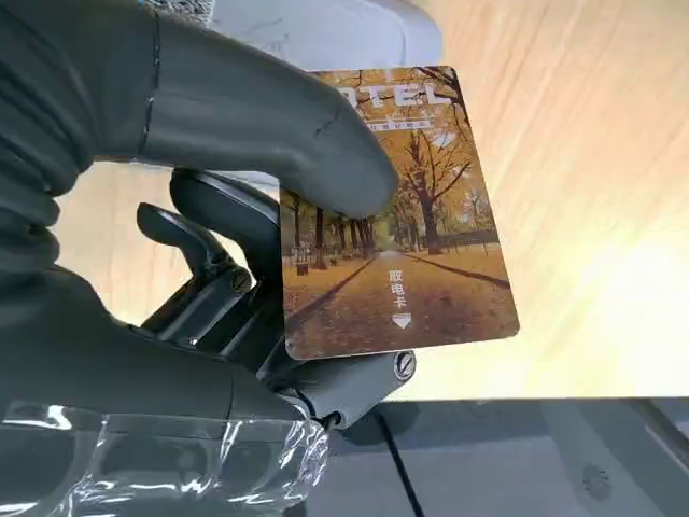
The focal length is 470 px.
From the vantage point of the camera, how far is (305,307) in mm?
108

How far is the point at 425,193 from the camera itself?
11.9 centimetres

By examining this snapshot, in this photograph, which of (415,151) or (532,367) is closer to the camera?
(415,151)

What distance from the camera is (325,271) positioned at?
11.1 cm

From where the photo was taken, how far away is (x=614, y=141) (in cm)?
26.4

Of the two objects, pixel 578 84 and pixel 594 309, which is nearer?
pixel 578 84

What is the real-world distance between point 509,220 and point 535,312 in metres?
0.095

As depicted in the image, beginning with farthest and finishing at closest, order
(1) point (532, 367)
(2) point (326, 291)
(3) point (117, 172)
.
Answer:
(1) point (532, 367) → (3) point (117, 172) → (2) point (326, 291)

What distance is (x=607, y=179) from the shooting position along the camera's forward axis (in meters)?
0.279

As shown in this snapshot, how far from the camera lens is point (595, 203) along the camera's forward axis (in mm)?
287

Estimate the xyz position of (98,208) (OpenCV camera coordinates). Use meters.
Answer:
(-0.105, -0.021, 0.207)

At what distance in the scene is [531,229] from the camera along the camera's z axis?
0.281m

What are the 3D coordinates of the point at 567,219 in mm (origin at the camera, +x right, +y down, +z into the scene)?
(143, -25, 287)

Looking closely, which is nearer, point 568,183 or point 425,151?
point 425,151

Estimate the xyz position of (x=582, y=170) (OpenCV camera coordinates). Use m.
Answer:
(0.143, -0.053, 0.268)

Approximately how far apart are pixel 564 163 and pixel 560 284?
0.100 meters

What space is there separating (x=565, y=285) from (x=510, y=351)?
0.212 ft

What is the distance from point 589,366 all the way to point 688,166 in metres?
0.189

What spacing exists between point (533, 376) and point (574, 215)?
0.507 ft

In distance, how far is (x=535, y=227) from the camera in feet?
0.925

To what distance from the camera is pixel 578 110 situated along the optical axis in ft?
0.795

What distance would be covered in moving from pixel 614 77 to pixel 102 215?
262mm

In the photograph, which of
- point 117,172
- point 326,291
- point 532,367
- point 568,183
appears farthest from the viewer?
point 532,367
